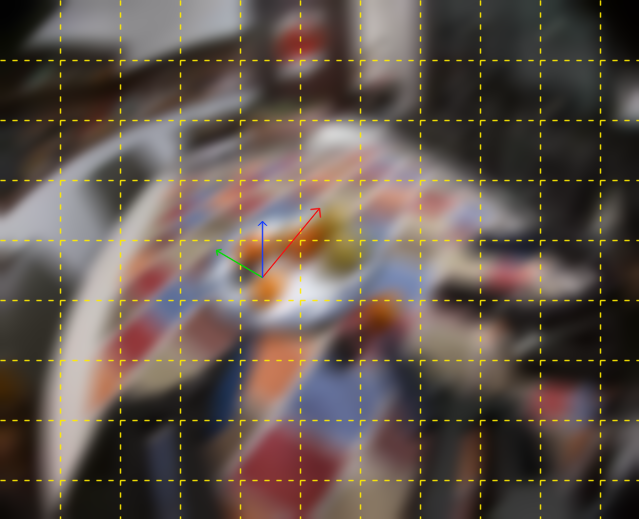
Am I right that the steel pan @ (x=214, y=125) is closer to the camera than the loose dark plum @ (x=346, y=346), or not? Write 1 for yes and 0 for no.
0
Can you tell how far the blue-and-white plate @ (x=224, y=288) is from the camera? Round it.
11 inches
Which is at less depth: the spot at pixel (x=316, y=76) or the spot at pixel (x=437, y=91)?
the spot at pixel (x=437, y=91)
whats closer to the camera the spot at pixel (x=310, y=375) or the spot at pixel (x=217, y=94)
the spot at pixel (x=310, y=375)
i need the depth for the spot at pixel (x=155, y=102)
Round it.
51 inches
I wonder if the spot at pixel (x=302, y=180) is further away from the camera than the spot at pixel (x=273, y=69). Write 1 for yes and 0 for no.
0
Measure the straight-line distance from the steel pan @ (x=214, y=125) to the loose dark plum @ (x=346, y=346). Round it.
29 inches
